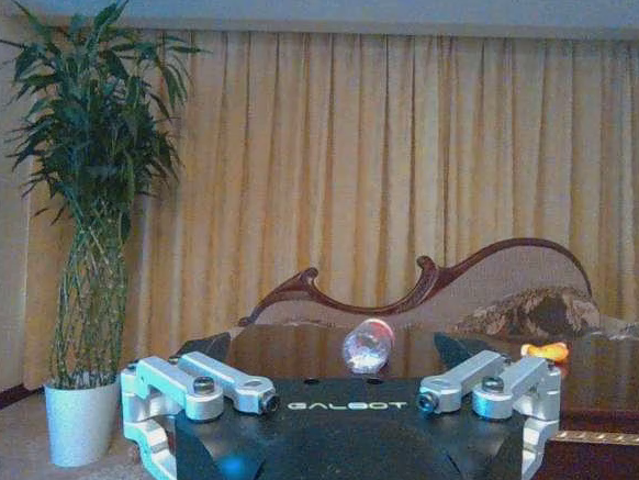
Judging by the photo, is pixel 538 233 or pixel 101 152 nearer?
pixel 101 152

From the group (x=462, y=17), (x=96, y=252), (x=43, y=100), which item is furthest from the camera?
(x=462, y=17)

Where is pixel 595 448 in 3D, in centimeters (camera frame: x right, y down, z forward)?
(32.8, 24.8, 51.6)

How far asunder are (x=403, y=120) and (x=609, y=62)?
1.363 meters

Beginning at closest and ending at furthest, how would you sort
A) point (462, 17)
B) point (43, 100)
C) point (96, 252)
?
point (43, 100), point (96, 252), point (462, 17)

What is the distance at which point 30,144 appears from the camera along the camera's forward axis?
73.13 inches

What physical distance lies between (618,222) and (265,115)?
7.533ft

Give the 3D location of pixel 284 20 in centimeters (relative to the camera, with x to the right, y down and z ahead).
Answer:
(-20.4, -129.7, 254.1)

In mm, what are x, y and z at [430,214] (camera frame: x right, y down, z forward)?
(676, -153, 2639)

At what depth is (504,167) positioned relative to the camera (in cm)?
271.3

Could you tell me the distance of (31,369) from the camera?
8.680 ft

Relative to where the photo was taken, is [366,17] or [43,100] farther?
[366,17]

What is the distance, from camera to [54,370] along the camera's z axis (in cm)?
197.4

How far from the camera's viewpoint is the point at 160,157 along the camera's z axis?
7.354 feet

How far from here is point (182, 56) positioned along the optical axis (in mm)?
2714

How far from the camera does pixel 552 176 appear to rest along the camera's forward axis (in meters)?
2.708

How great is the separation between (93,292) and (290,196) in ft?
4.025

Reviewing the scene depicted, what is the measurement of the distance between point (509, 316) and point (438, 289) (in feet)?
1.238

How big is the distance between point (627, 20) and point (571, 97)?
46.2cm

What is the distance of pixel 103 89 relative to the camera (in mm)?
1944

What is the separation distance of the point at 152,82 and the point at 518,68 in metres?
2.324

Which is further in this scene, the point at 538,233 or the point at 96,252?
the point at 538,233

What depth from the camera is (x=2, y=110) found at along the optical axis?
7.972 feet
